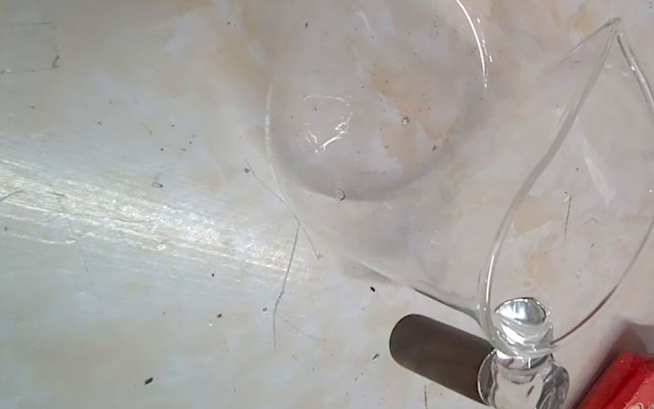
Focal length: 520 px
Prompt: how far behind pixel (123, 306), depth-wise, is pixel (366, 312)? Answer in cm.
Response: 5.4

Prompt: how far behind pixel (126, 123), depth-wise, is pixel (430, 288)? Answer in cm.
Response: 9.5

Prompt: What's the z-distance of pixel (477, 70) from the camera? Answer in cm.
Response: 22.9

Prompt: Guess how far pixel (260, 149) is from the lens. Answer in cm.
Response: 20.7

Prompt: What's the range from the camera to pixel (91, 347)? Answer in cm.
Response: 21.9

